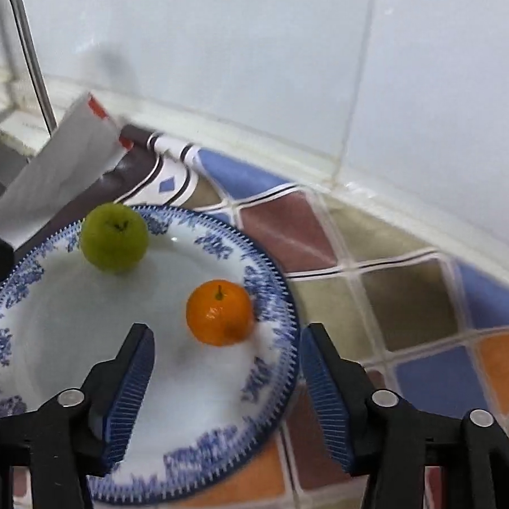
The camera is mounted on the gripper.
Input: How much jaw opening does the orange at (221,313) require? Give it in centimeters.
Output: 4.0cm.
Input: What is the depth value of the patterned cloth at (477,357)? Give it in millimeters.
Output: 196mm.
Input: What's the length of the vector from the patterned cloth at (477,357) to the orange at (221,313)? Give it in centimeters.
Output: 19.2cm.
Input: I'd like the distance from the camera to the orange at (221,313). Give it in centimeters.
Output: 19.5cm.
